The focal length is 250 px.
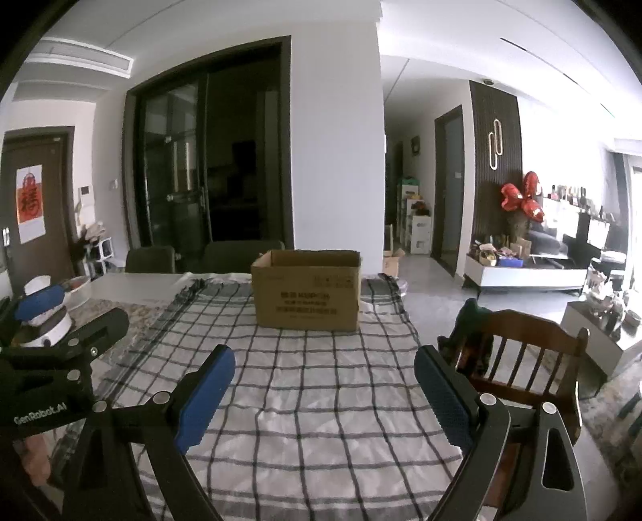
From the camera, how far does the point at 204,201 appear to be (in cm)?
165.1

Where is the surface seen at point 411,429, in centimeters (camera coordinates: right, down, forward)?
(12.3, 21.9, 28.9)

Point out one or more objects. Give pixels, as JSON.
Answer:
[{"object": "wooden chair", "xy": [518, 353]}]

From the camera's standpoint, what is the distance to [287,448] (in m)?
0.27

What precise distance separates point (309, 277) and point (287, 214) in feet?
3.78

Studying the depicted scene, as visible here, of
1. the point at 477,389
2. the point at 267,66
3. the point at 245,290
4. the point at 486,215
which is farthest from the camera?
the point at 486,215

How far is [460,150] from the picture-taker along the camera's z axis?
7.861ft

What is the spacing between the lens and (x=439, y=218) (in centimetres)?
326.3

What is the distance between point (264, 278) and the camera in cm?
51.0

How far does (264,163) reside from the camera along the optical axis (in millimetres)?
1628

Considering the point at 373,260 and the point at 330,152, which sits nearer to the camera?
the point at 330,152

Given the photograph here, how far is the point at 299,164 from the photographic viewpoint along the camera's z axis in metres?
1.44

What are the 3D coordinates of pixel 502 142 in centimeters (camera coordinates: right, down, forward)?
(183.1, -138.0, 179.1)

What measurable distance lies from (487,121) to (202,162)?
2674 mm

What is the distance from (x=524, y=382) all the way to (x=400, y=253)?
4.867ft

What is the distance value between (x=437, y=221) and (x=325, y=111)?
2.58m

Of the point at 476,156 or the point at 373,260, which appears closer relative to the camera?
the point at 373,260

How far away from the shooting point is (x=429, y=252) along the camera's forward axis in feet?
11.62
